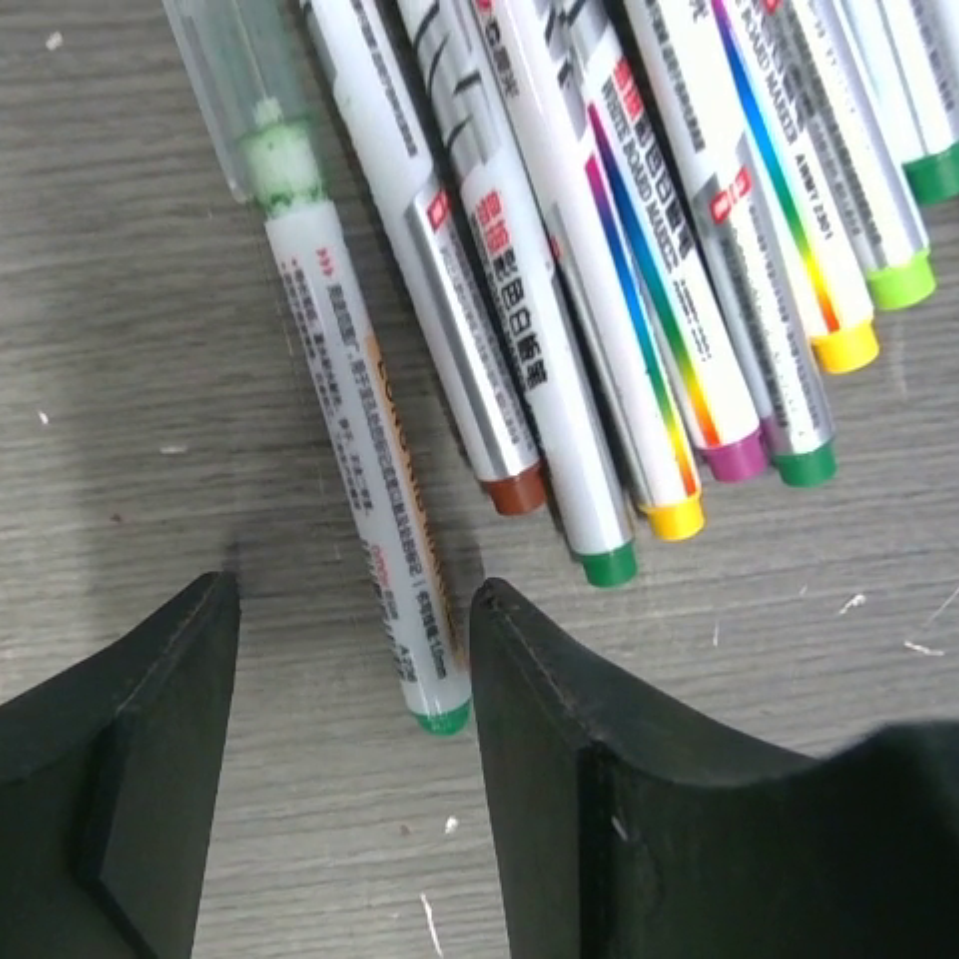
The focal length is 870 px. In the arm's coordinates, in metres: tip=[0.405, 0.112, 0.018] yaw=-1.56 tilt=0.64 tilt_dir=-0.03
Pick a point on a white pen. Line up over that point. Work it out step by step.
White pen: pixel (496, 194)
Going straight down, the gripper lands at: (347, 585)
Gap right in the picture: about 0.022 m
Gap up in the picture: about 0.065 m
Picture right, in the arm's axes = (cos(yaw), sin(yaw)) = (cos(-1.56), sin(-1.56)) = (0.011, -1.000)
Picture up, in the arm's axes = (-sin(yaw), cos(yaw)) = (1.000, 0.011)
Move = gap right * picture right + gap up * picture up = 0.022 * (0.011, -1.000) + 0.065 * (1.000, 0.011) = (0.065, -0.021) m
Target = tip + move = (0.405, 0.112) + (0.065, -0.021) = (0.470, 0.091) m
Length of the move = sqrt(0.065^2 + (-0.021)^2) = 0.068 m
Lined up to begin with (within 0.02 m)? 0.068 >= 0.02, so no
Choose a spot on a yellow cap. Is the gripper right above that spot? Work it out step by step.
Yellow cap: pixel (850, 348)
Going straight down, the gripper lands at: (347, 585)
Gap right in the picture: about 0.078 m
Gap up in the picture: about 0.043 m
Picture right, in the arm's axes = (cos(yaw), sin(yaw)) = (cos(-1.56), sin(-1.56)) = (0.011, -1.000)
Picture up, in the arm's axes = (-sin(yaw), cos(yaw)) = (1.000, 0.011)
Move = gap right * picture right + gap up * picture up = 0.078 * (0.011, -1.000) + 0.043 * (1.000, 0.011) = (0.044, -0.078) m
Target = tip + move = (0.405, 0.112) + (0.044, -0.078) = (0.449, 0.034) m
Length of the move = sqrt(0.044^2 + (-0.078)^2) = 0.090 m
Lined up (within 0.02 m)? 0.090 >= 0.02, so no
